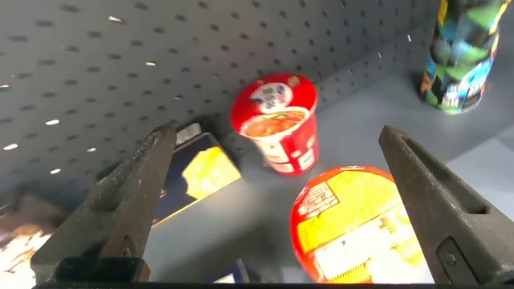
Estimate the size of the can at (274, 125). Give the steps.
True span ≈ 12.0 cm
Edges: (273, 75), (275, 169)
Span in the image = √((275 - 273)² + (169 - 75)²) = 94 px
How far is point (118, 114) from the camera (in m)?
0.300
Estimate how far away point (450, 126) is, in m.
0.336
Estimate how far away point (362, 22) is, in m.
0.345
